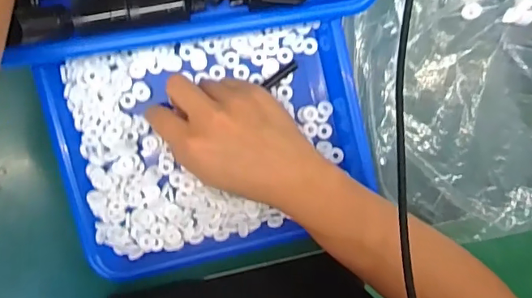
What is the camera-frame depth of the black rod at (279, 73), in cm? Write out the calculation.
Edges: (263, 87), (296, 63)
Real size across the view ≈ 3.5 cm
Size in pixels = √((296 − 263)² + (87 − 63)²) = 41 px
Focal length ≈ 480 px
Depth = focal length × real size / size in pixels = 480 × 3.5 / 41 = 41.0 cm
